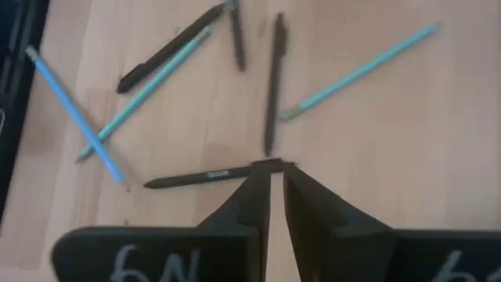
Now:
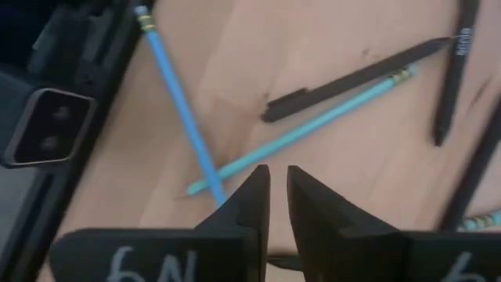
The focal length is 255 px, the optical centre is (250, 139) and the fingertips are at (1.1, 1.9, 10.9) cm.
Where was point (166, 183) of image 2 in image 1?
[67, 156]
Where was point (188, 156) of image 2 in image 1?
[77, 132]
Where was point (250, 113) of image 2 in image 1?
[112, 91]
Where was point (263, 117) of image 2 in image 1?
[119, 91]
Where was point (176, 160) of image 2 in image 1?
[70, 137]
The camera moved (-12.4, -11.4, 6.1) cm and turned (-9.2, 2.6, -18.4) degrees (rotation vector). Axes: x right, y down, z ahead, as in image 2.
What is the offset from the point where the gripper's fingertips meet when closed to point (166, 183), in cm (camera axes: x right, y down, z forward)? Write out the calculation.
Match in image 1: (67, 156)
Lens distortion: small
With the camera's turn undone = (67, 156) rotated by (9.2, -2.6, 18.4) degrees = (56, 51)
Disparity in y = 51 − 183 = -132 px
Pixels from centre = 51 − 139 = -88 px
Depth = (focal length × move down − pixels from centre × move ahead) / disparity = (255 × (-11.4) − (-88) × 6.1) / (-132) = (-2907 − (-536.8)) / (-132) = -2370.2 / (-132) = 18.0 cm
Right of the camera = (x − centre x) × depth / focal length = (166 − 250) × 18.0 / 255 = -5.9 cm
Down from the camera = (y − centre y) × depth / focal length = (183 − 139) × 18.0 / 255 = 3.1 cm
Offset = (right, down, depth) − fingertips = (-5.9, 3.1, 18.0) − (1.1, 1.9, 10.9) = (-7.0, 1.2, 7.1) cm
Is that point where the fingertips would close? no
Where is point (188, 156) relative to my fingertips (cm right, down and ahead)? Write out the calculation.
Match in image 1: (77, 132)
Lens distortion: small
With the camera's turn undone = (77, 132) rotated by (9.2, -2.6, 18.4) degrees = (72, 30)
Disparity in y = 30 − 156 = -126 px
Pixels from centre = 30 − 139 = -109 px
Depth = (focal length × move down − pixels from centre × move ahead) / disparity = (255 × (-11.4) − (-109) × 6.1) / (-126) = (-2907 − (-664.9)) / (-126) = -2242.1 / (-126) = 17.8 cm
Right of the camera = (x − centre x) × depth / focal length = (188 − 250) × 17.8 / 255 = -4.3 cm
Down from the camera = (y − centre y) × depth / focal length = (156 − 139) × 17.8 / 255 = 1.2 cm
Offset = (right, down, depth) − fingertips = (-4.3, 1.2, 17.8) − (1.1, 1.9, 10.9) = (-5.4, -0.7, 6.9) cm
Is that point where the fingertips would close? no
